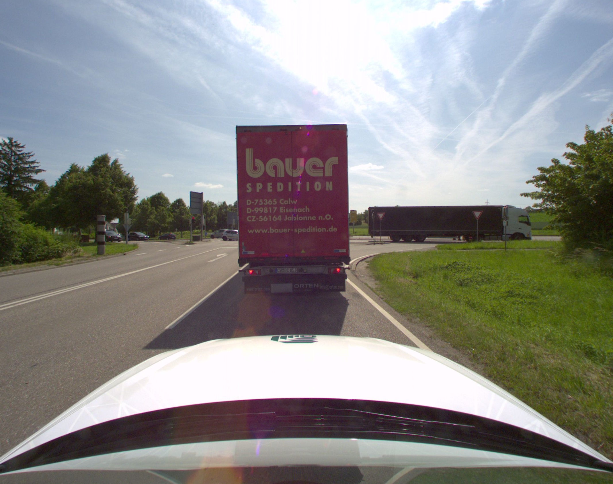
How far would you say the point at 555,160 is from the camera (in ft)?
37.7

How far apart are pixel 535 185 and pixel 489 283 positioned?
26.1 feet

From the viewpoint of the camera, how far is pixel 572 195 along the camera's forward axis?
1051cm

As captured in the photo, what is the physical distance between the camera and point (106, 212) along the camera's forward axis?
27117 millimetres

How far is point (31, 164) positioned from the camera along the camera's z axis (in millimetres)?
46432

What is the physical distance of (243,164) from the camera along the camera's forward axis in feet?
20.6

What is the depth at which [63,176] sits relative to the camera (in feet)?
98.5

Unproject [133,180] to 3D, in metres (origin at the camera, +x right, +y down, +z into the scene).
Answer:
(-20.08, -7.00, 30.64)

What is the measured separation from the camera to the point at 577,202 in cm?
1099

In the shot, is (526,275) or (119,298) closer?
(119,298)

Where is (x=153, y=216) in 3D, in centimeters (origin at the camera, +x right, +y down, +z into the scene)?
(-4202, -680, 7307)

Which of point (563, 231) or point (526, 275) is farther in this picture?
point (563, 231)

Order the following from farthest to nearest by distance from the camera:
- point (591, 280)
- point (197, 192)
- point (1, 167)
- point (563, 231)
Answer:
point (1, 167)
point (197, 192)
point (563, 231)
point (591, 280)

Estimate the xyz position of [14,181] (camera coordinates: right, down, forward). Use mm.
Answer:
(-50563, -10291, 44489)

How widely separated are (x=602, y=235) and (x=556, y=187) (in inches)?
86.9

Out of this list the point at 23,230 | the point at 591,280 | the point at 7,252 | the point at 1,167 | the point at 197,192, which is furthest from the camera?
the point at 1,167

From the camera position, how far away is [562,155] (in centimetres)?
1227

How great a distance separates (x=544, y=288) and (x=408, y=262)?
718cm

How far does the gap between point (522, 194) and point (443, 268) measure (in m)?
5.60

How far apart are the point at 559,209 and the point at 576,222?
753 mm

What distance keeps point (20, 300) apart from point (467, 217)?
34.7 m

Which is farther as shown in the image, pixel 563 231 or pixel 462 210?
pixel 462 210

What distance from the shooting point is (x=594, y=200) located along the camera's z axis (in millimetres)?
10162
